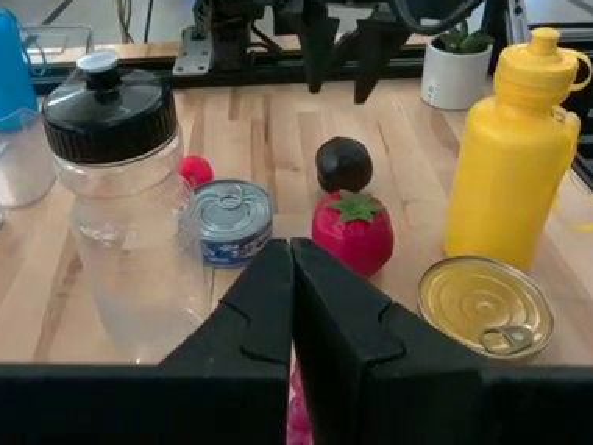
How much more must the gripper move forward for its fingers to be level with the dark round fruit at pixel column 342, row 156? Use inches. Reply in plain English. Counting only the direction the gripper points, the dark round fruit at pixel column 342, row 156 is ahead of the jaw tips by 14.0 in.
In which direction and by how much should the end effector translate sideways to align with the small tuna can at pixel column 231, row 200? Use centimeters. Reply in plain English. To line the gripper up with the small tuna can at pixel column 231, row 200, it needs to move 2.3 cm left.
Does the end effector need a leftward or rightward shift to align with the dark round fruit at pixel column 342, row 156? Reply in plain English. The dark round fruit at pixel column 342, row 156 is positioned to the gripper's right.
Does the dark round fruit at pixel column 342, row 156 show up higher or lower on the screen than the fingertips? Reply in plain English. The dark round fruit at pixel column 342, row 156 is higher in the shot.
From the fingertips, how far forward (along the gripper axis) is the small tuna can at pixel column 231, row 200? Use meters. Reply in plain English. Depth-wise, along the approach, the small tuna can at pixel column 231, row 200 lies in front of the fingers by 0.326 m.
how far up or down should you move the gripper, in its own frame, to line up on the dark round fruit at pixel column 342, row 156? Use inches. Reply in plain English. The TCP, moving up or down in the gripper's frame to center on the dark round fruit at pixel column 342, row 156, needs to go 3.8 in down.
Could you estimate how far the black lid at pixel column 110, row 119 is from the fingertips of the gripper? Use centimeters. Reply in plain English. The black lid at pixel column 110, row 119 lies roughly 15.1 cm from the fingertips.
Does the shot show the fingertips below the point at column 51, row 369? No.
